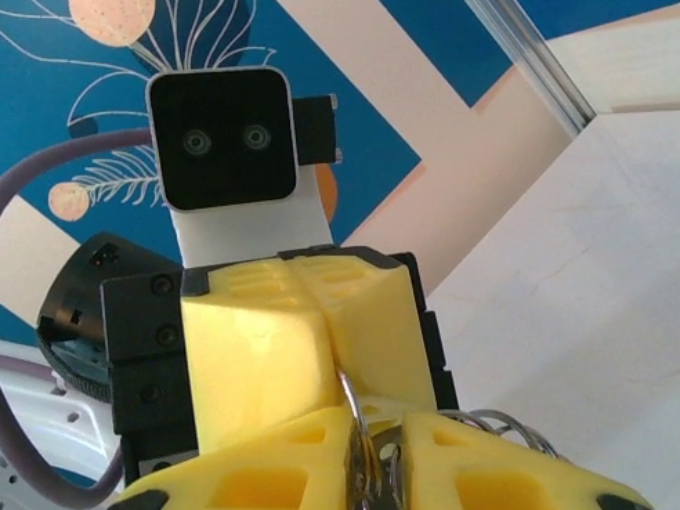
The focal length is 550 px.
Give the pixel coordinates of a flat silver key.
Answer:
(379, 505)

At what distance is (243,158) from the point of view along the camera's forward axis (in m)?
0.17

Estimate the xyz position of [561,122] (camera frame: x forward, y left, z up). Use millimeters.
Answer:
(842, -355, 212)

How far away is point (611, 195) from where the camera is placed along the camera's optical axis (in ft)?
2.04

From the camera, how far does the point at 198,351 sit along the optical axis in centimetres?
10.8

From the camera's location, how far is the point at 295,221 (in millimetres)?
174

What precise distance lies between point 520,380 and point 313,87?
47.6 centimetres

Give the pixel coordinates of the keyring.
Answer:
(353, 394)

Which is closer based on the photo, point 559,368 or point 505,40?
point 559,368

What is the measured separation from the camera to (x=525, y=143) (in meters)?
0.84

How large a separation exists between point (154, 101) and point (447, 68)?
0.70m

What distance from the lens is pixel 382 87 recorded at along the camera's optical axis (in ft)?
2.54

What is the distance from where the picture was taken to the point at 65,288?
0.23 m

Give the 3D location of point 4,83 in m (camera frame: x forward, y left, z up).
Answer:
(0.679, 0.409, 0.210)

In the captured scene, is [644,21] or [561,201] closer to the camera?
[644,21]

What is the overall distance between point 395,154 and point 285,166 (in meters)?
0.65

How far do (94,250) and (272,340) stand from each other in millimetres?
185

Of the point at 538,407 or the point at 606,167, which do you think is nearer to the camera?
the point at 538,407

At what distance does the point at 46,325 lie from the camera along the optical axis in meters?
0.23
